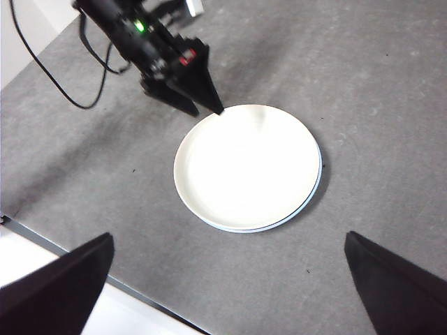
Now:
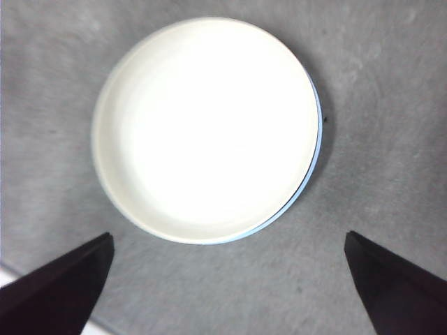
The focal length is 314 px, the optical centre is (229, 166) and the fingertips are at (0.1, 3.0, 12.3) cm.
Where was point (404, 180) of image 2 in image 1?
[376, 201]
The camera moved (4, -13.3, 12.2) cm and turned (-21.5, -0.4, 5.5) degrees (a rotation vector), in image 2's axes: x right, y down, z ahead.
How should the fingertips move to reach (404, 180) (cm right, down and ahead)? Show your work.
In image 1: (376, 201)
Lens distortion: small
Without the rotation = (376, 201) rotated by (21.5, 0.4, -5.5) degrees = (381, 66)
Disparity in y = 66 - 180 = -114 px
Pixels from centre = 66 - 166 = -100 px
Depth = (focal length · move down - pixels from centre · move ahead) / disparity = (314 · (-13.3) - (-100) · 12.2) / (-114) = (-4176.2 - (-1220)) / (-114) = -2956.2 / (-114) = 25.9 cm
Right of the camera = (x - centre x) · depth / focal length = (404 - 229) · 25.9 / 314 = 14.4 cm
Down from the camera = (y - centre y) · depth / focal length = (180 - 166) · 25.9 / 314 = 1.2 cm
From the fingertips = (right, down, depth) - fingertips = (14.4, 1.2, 25.9) - (0.1, 3.0, 12.3) = (14.3, -1.8, 13.6) cm
Would closing now pinch that exact spot? no
